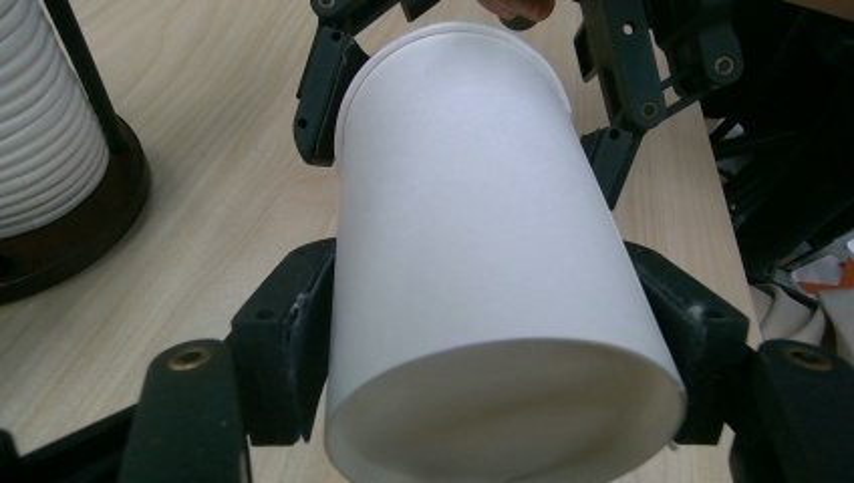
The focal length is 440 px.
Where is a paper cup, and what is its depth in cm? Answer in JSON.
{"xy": [506, 381], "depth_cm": 5.8}
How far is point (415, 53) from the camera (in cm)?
9.6
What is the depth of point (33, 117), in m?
0.14
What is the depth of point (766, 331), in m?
0.32
